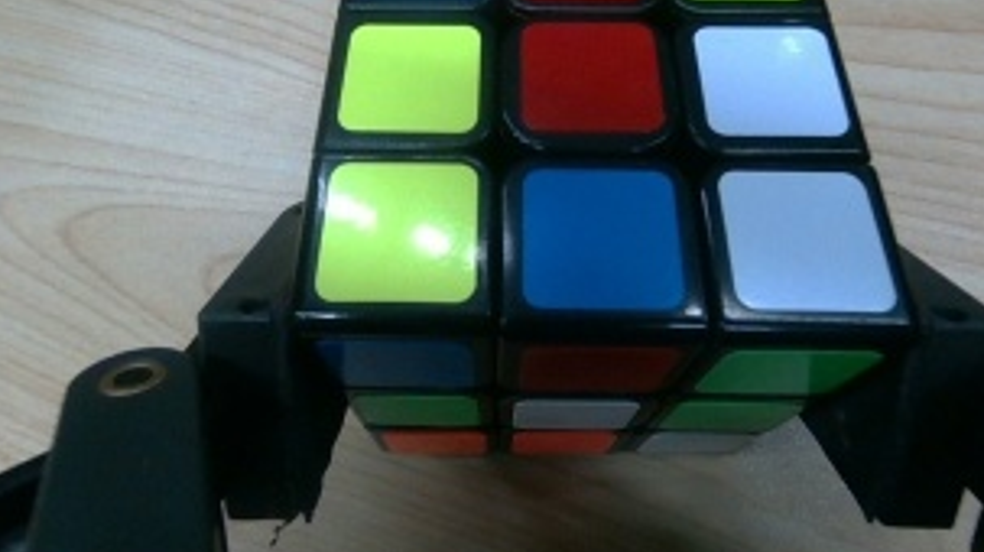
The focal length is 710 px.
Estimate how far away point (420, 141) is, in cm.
6.4
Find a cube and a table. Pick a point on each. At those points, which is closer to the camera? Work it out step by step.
Cube: pixel (582, 128), depth ≈ 6.4 cm
Table: pixel (50, 66), depth ≈ 14.8 cm
Comparison: 6.4 < 14.8
Closer to the camera: cube
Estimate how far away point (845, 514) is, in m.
0.107
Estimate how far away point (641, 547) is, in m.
0.105
